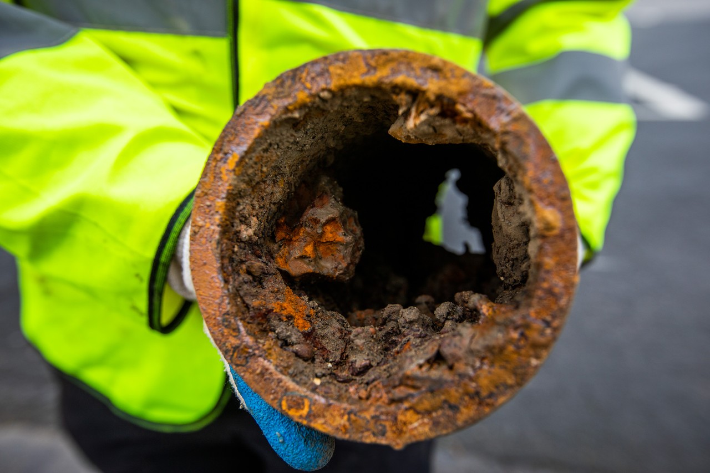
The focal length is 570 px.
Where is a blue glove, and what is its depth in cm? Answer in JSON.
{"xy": [285, 431], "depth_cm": 27.2}
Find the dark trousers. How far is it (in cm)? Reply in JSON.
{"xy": [209, 444], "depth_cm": 45.7}
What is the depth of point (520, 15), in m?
0.445
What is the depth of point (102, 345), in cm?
41.9
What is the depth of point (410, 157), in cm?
37.2
